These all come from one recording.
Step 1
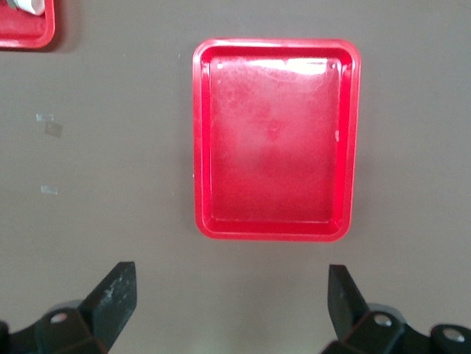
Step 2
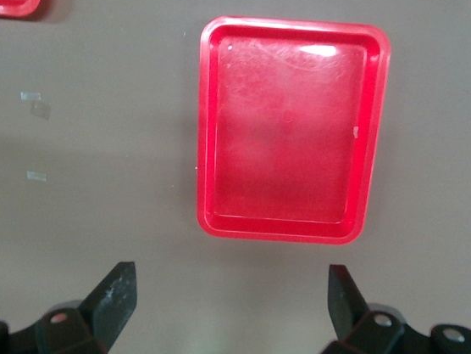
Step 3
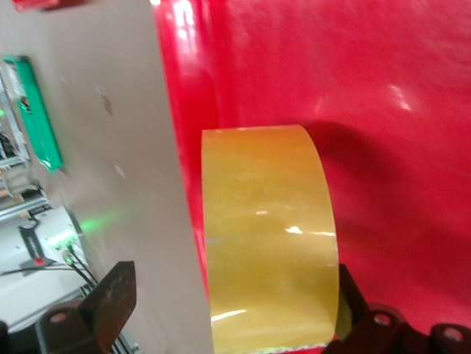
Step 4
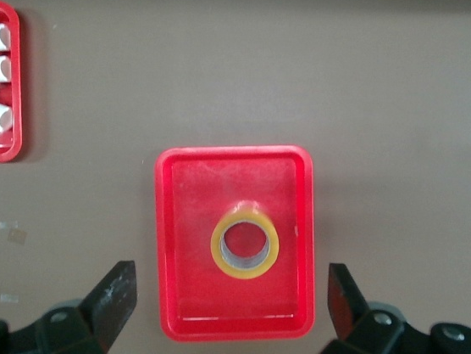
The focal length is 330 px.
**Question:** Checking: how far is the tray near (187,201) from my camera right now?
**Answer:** about 57.8 centimetres

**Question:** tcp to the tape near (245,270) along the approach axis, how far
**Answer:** about 35.6 centimetres

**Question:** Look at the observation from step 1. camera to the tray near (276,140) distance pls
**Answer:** about 56.1 centimetres

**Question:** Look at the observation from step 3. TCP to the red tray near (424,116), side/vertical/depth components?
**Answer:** right: 8.3 centimetres, up: 7.7 centimetres, back: 1.6 centimetres

